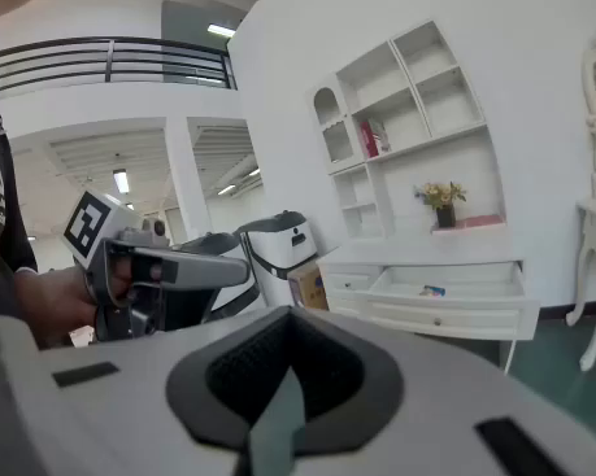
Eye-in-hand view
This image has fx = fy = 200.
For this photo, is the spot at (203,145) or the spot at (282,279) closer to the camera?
spot at (282,279)
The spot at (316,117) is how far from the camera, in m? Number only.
1.23
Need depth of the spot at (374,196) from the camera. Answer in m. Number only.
1.16
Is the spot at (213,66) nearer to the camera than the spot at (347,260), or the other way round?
spot at (347,260)
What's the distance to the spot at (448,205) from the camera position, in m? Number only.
0.92
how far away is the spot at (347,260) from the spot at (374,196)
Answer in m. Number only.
0.44
